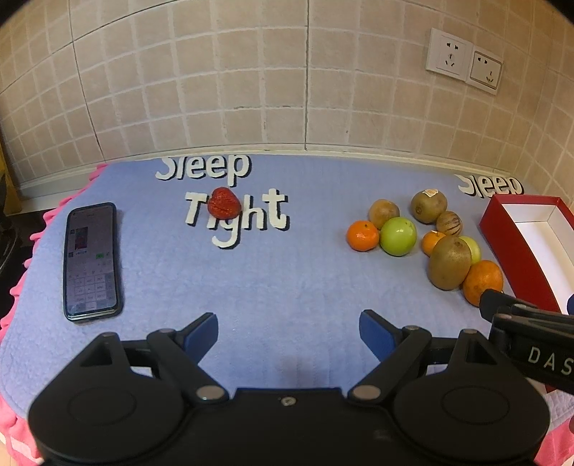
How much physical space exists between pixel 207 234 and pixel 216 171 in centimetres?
14.9

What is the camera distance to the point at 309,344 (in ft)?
0.829

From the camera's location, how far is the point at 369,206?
398 mm

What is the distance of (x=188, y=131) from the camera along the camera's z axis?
44.7 cm

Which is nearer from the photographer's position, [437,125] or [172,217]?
[172,217]

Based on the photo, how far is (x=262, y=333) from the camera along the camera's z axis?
25.9 cm

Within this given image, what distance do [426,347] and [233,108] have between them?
0.468m

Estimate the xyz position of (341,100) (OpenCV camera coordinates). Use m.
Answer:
(0.086, -0.259, 0.409)

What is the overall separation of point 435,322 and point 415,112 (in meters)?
0.372

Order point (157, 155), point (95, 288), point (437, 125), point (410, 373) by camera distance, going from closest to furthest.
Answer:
point (410, 373) < point (95, 288) < point (437, 125) < point (157, 155)

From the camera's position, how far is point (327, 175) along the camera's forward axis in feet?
1.461

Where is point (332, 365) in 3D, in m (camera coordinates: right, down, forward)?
(0.039, 0.111, 0.238)

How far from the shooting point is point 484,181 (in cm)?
44.3

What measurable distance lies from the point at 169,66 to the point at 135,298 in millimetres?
385

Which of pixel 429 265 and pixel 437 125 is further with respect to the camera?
pixel 437 125

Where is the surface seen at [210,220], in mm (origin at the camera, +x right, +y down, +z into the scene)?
(-116, -41, 369)

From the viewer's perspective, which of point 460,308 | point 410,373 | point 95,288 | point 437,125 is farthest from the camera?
point 437,125

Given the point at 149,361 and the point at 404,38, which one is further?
the point at 404,38

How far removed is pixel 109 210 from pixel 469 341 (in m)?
0.393

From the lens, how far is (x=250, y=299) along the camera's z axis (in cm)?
28.5

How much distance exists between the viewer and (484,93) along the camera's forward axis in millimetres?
353

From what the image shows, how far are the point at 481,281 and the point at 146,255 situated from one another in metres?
0.418

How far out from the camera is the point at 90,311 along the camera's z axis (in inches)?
9.07
